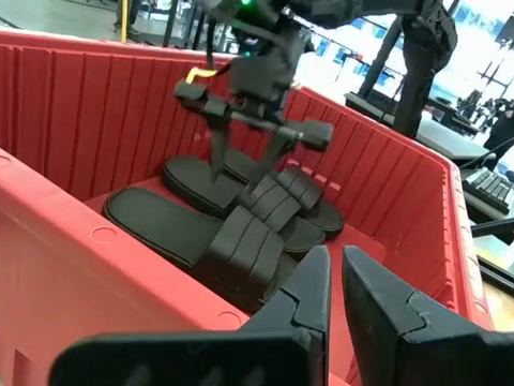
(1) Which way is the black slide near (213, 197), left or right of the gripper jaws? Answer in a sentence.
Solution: The side of the gripper that the black slide near (213, 197) is on is the left.
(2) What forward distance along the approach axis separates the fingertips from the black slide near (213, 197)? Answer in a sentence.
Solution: The gripper's remaining advance to be level with the black slide near (213, 197) is 36.1 centimeters.
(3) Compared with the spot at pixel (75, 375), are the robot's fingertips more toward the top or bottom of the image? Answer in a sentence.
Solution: The robot's fingertips are closer to the top edge than the spot at pixel (75, 375).
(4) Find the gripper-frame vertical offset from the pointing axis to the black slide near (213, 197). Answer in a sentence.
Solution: For the arm to point straight at the black slide near (213, 197), its up/down shift in the end effector's frame is 11.3 centimeters down.
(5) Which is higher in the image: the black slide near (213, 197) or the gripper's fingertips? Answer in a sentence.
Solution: In the image, the black slide near (213, 197) appears higher than the gripper's fingertips.
